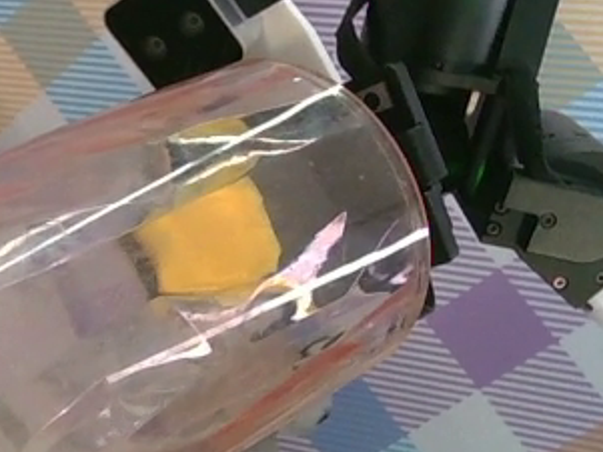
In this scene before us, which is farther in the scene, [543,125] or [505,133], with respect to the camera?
[543,125]

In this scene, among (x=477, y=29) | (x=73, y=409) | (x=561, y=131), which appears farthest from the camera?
(x=561, y=131)

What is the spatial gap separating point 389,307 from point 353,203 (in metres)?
0.027

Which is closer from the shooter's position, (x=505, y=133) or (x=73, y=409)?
(x=73, y=409)

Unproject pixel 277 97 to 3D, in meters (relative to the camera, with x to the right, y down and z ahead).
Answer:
(-0.006, -0.031, 0.190)

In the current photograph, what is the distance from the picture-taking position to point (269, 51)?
10.78 inches

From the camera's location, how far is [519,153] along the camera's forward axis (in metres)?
0.326

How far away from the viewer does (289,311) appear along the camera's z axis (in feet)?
0.565

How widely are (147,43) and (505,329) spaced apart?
593 mm

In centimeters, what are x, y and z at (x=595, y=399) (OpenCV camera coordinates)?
(27.6, 16.5, 78.4)

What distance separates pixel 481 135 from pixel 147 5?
0.495 feet

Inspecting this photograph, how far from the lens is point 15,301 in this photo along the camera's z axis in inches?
5.46

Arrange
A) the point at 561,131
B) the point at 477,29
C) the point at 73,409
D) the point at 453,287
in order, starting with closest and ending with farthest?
the point at 73,409, the point at 477,29, the point at 561,131, the point at 453,287

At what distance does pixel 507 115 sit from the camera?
0.328 metres

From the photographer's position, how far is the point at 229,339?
0.163 m

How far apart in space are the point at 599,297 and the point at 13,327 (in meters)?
0.288

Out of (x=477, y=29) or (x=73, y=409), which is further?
(x=477, y=29)

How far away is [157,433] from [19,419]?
0.029 metres

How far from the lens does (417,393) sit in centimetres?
81.4

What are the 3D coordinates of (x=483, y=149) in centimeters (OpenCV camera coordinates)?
(7.4, -3.2, 34.0)

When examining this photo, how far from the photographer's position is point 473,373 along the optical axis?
80.0 cm

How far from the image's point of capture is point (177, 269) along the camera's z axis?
0.518ft

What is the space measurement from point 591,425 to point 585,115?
0.966 ft
